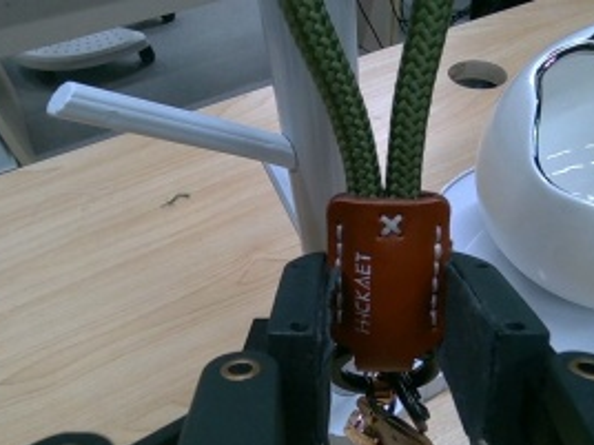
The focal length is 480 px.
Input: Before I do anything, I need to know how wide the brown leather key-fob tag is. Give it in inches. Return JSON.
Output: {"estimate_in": 0.8}
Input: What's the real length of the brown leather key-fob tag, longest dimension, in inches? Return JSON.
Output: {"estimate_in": 1.3}
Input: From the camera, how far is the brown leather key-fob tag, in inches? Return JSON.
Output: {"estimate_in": 3.4}
